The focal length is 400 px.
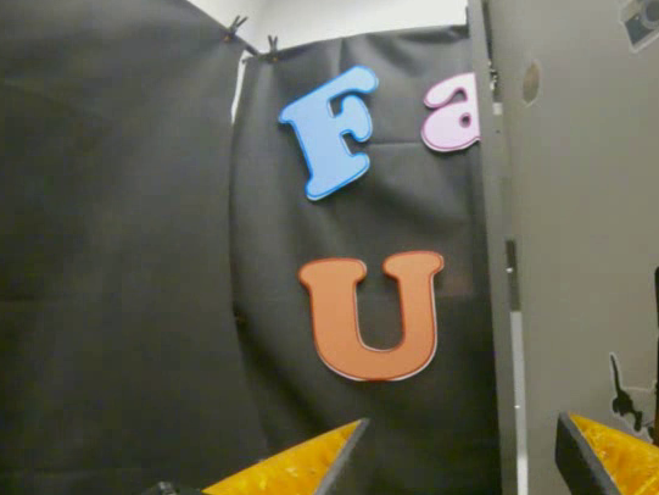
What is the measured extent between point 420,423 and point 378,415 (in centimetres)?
9.8

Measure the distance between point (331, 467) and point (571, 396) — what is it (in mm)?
190

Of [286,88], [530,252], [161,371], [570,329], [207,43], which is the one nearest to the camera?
[570,329]

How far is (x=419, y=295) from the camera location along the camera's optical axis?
80.2 centimetres

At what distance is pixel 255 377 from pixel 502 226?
80.3 centimetres

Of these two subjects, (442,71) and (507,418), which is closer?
(507,418)

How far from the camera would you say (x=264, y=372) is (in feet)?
2.946

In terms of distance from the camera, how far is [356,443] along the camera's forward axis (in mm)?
120

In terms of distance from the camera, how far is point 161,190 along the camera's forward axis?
0.719 meters

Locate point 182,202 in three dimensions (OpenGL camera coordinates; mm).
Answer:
(-311, 99, -763)

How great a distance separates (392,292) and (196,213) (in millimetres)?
461

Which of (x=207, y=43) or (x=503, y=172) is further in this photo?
(x=207, y=43)

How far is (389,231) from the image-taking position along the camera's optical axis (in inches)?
32.93

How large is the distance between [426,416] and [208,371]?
0.480 meters

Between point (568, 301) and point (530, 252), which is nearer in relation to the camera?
point (568, 301)

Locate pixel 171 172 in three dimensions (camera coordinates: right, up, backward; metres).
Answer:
(-0.334, 0.164, -0.740)

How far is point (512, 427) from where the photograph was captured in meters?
0.265

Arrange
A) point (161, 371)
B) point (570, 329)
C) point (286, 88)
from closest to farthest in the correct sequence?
point (570, 329)
point (161, 371)
point (286, 88)

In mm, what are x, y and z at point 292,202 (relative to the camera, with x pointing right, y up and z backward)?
(-89, 116, -915)

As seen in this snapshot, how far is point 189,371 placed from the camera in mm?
716

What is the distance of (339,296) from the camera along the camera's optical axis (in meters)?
0.858

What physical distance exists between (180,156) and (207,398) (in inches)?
21.42

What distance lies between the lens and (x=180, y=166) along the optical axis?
76.1cm
